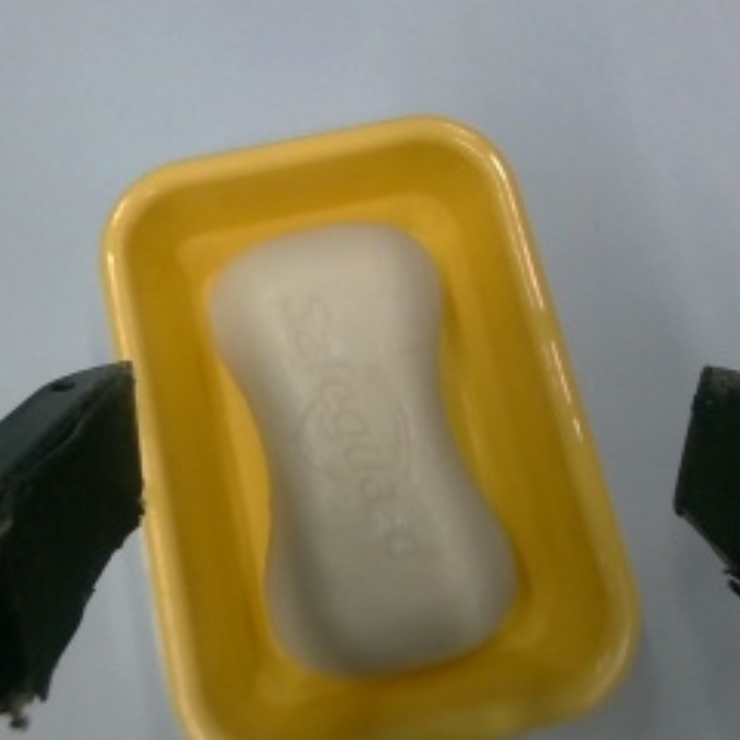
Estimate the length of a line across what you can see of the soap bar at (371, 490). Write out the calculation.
Real span: about 8.9 cm
Edge pixels: (319, 228), (407, 666)
Span in the image = sqrt((407 - 319)^2 + (666 - 228)^2) = 447 px
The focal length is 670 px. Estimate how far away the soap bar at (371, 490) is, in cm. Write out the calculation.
Depth = focal length * real span / span in the image = 670 * 8.9 / 447 = 13.3 cm
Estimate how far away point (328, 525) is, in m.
0.128
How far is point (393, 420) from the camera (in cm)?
13.1
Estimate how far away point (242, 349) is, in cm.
14.0
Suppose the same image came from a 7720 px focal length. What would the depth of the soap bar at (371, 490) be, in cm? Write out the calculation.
Depth = focal length * real span / span in the image = 7720 * 8.9 / 447 = 153.7 cm
